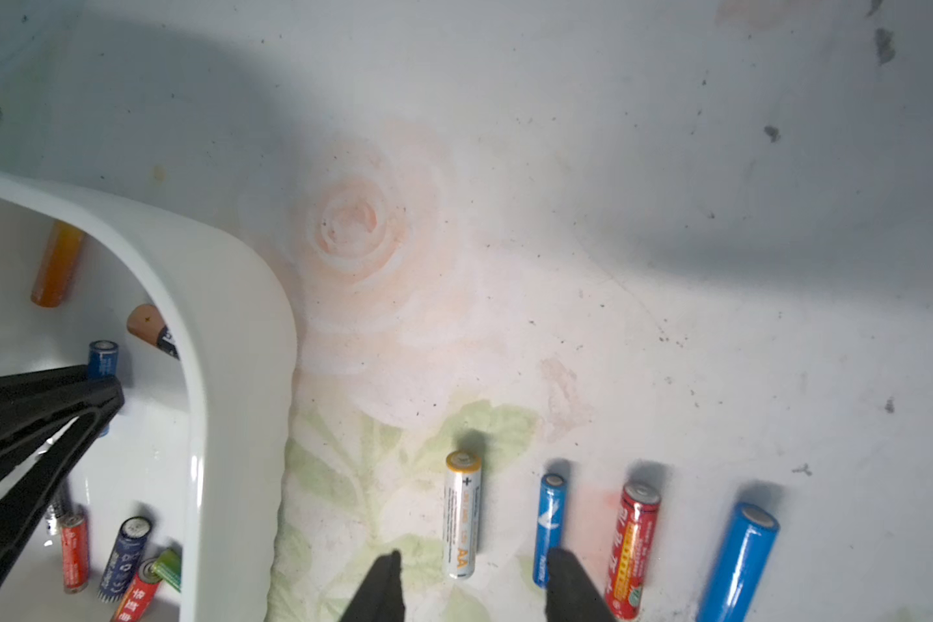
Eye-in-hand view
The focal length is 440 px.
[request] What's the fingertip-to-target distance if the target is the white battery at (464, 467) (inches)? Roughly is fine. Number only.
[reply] 3
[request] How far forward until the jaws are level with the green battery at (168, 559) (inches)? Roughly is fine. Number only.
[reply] 3
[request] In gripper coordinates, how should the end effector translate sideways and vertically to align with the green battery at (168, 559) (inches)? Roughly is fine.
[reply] left 6; down 4
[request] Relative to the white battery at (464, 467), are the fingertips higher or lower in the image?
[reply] lower
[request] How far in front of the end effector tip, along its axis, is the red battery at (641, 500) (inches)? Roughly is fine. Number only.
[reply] 2
